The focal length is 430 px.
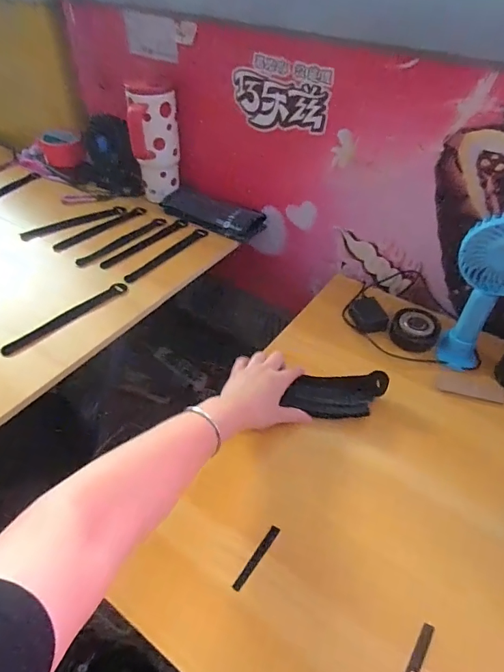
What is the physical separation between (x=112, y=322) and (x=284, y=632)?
442 millimetres

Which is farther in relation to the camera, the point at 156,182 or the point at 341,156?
the point at 156,182

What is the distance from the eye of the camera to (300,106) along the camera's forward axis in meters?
0.706

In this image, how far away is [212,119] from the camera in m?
0.830

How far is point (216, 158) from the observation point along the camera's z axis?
2.808 ft

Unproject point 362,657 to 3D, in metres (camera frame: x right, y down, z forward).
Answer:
(0.105, 0.305, 0.405)

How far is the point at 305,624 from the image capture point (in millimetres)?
413

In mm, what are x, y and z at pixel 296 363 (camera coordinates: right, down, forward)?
(61, 38, 586)

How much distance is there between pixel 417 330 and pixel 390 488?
0.249 meters

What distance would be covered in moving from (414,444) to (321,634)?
9.57 inches

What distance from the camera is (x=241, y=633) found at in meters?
0.395

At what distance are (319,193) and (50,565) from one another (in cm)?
67.2

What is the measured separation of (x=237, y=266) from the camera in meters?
0.850

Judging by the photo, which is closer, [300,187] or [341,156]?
[341,156]

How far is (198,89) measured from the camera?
0.816 m

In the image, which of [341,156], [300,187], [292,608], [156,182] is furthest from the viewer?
[156,182]

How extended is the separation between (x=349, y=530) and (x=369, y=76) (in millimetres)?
616

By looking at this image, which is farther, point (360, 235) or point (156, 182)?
point (156, 182)

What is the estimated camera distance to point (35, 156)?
1061mm

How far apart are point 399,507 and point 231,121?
71.6 cm

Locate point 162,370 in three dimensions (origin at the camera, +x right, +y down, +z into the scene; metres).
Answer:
(-0.182, 0.071, 0.872)

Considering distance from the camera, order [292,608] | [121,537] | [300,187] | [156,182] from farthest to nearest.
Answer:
[156,182], [300,187], [292,608], [121,537]

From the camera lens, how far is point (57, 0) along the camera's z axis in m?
0.929
